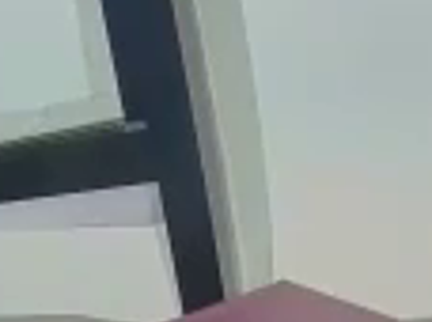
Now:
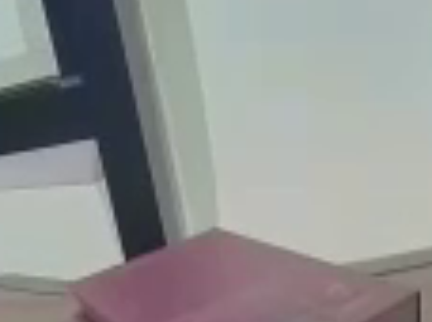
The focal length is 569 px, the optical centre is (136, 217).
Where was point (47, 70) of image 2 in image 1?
[111, 112]
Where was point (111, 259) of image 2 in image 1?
[175, 304]
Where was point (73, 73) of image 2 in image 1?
[138, 117]
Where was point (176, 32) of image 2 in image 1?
[239, 80]
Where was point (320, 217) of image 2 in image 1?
[375, 267]
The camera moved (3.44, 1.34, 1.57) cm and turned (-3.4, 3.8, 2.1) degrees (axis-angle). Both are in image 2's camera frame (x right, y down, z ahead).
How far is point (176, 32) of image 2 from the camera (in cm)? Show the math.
In image 1: (239, 80)
Lens distortion: too large to triangulate
Depth ≈ 86.0 cm
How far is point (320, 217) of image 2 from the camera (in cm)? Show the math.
In image 1: (375, 267)
Lens distortion: too large to triangulate
Depth ≈ 89.7 cm
